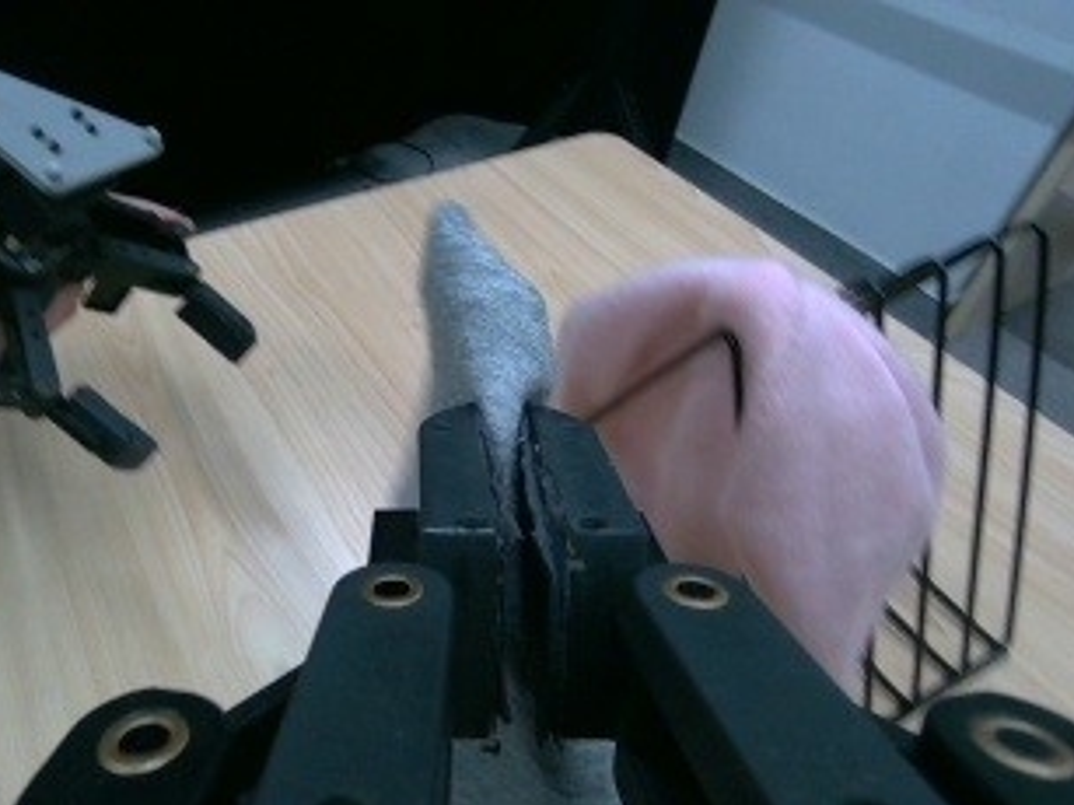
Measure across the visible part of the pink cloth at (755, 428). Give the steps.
Actual size ≈ 13.5 cm
Edge pixels: (583, 298), (918, 551)
Size in pixels = √((918 - 583)² + (551 - 298)²) = 420 px
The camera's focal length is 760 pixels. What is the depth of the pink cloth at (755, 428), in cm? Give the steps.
Distance from the camera = focal length × actual size / size in pixels = 760 × 13.5 / 420 = 24.4 cm
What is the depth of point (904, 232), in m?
1.41
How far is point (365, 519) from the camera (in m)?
0.40
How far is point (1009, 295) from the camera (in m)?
1.44
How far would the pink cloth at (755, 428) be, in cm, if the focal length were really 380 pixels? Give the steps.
Distance from the camera = focal length × actual size / size in pixels = 380 × 13.5 / 420 = 12.2 cm
